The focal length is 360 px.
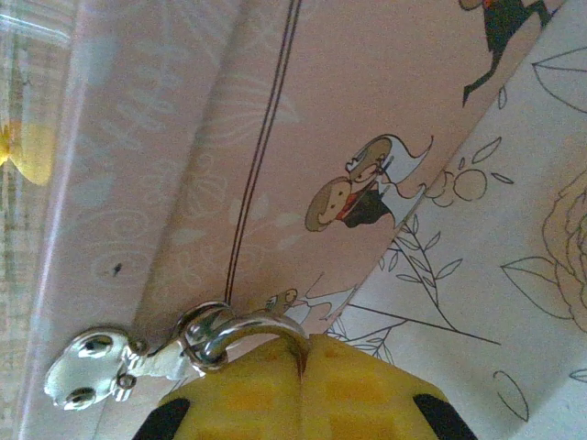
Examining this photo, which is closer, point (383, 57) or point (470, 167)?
point (383, 57)

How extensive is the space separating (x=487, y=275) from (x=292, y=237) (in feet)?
0.160

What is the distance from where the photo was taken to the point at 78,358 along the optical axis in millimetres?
61

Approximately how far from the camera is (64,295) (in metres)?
0.053

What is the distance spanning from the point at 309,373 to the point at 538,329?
0.169 feet

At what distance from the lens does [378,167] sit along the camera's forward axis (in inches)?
3.08

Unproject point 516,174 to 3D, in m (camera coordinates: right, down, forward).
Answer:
(0.051, -0.010, 0.082)

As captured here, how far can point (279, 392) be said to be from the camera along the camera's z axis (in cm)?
6.6

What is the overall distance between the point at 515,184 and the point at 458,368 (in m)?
0.048

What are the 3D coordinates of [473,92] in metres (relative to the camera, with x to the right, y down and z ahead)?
(0.040, -0.029, 0.080)

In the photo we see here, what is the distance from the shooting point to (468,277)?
8.9cm

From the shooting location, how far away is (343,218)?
8.3cm

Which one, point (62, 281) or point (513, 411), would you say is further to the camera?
point (513, 411)

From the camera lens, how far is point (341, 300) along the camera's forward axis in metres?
0.111

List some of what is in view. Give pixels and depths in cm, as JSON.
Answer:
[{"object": "padlock", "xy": [266, 328], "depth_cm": 7.8}, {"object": "box", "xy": [321, 110], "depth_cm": 6.0}, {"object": "silver hasp", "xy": [87, 367], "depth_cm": 6.3}]

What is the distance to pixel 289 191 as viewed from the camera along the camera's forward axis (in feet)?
0.221

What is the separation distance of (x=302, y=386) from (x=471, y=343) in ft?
0.155
